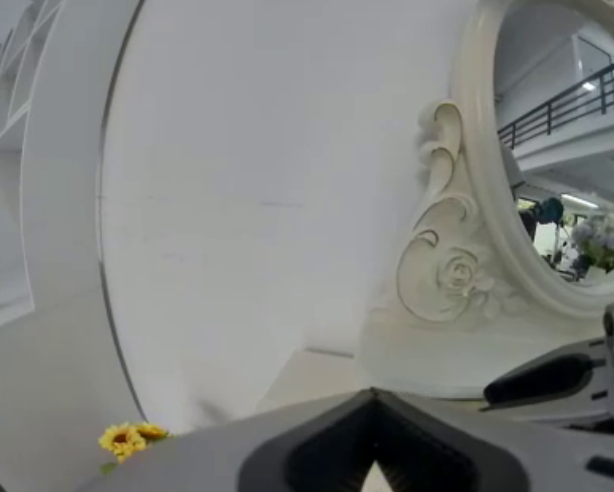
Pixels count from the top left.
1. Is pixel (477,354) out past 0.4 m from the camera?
No
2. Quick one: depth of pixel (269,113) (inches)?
Approximately 17.3 in.
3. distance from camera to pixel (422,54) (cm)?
The camera is 30.5 cm from pixel (422,54).
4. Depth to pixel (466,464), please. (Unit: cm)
The depth is 3.9 cm.
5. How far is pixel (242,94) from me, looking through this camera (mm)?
Roughly 459 mm from the viewpoint.
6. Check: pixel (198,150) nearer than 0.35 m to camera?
No
